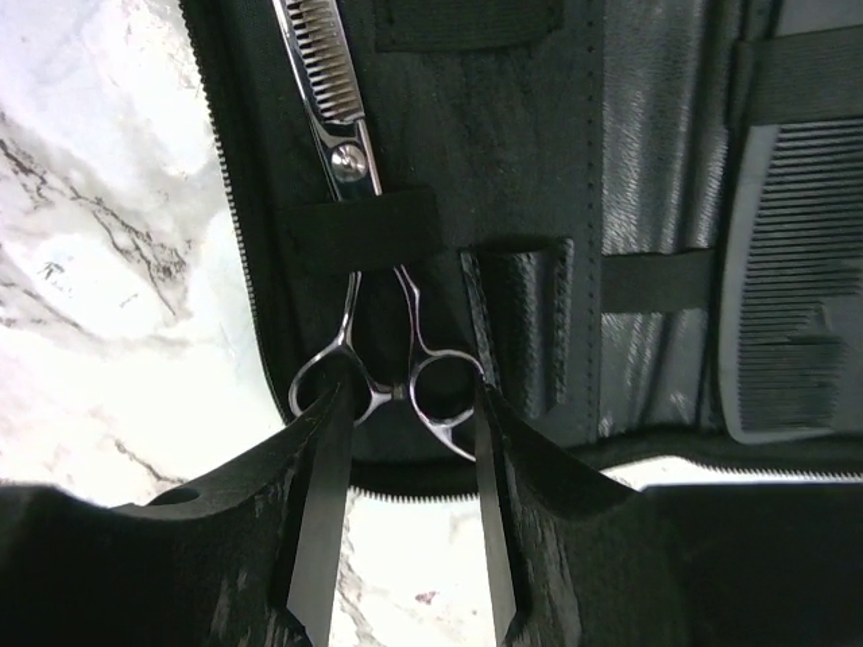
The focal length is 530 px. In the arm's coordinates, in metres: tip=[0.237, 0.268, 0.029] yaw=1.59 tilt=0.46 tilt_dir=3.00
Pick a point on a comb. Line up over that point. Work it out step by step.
Comb: at (789, 337)
Where the gripper would land: (412, 385)
Gap right in the picture ≈ 0.114 m
Gap up in the picture ≈ 0.009 m
Picture right, in the arm's axes = (cos(yaw), sin(yaw)) = (cos(1.59), sin(1.59)) = (-0.019, 1.000)
Picture up, in the arm's axes = (-sin(yaw), cos(yaw)) = (-1.000, -0.019)
Move = gap right × picture right + gap up × picture up = 0.114 × (-0.019, 1.000) + 0.009 × (-1.000, -0.019) = (-0.011, 0.114) m
Goal = tip + move = (0.237, 0.268) + (-0.011, 0.114) = (0.226, 0.382) m
Distance to move = √((-0.011)² + 0.114²) = 0.115 m
Already lined up (within 0.02 m)? 0.115 ≥ 0.02, so no
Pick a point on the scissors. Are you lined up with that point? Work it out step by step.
Scissors: at (352, 166)
Where the gripper would land: (412, 385)
Gap right in the picture ≈ -0.013 m
Gap up in the picture ≈ 0.061 m
Picture right, in the arm's axes = (cos(yaw), sin(yaw)) = (cos(1.59), sin(1.59)) = (-0.019, 1.000)
Picture up, in the arm's axes = (-sin(yaw), cos(yaw)) = (-1.000, -0.019)
Move = gap right × picture right + gap up × picture up = -0.013 × (-0.019, 1.000) + 0.061 × (-1.000, -0.019) = (-0.061, -0.014) m
Goal = tip + move = (0.237, 0.268) + (-0.061, -0.014) = (0.176, 0.254) m
Distance to move = √((-0.061)² + (-0.014)²) = 0.063 m
Lined up (within 0.02 m)? 0.063 ≥ 0.02, so no
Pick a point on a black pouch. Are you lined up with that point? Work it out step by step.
Black pouch: at (540, 135)
Where the gripper would land: (412, 385)
Gap right in the picture ≈ 0.033 m
Gap up in the picture ≈ 0.067 m
Picture right, in the arm's axes = (cos(yaw), sin(yaw)) = (cos(1.59), sin(1.59)) = (-0.019, 1.000)
Picture up, in the arm's axes = (-sin(yaw), cos(yaw)) = (-1.000, -0.019)
Move = gap right × picture right + gap up × picture up = 0.033 × (-0.019, 1.000) + 0.067 × (-1.000, -0.019) = (-0.068, 0.032) m
Goal = tip + move = (0.237, 0.268) + (-0.068, 0.032) = (0.169, 0.300) m
Distance to move = √((-0.068)² + 0.032²) = 0.075 m
Lined up (within 0.02 m)? 0.075 ≥ 0.02, so no
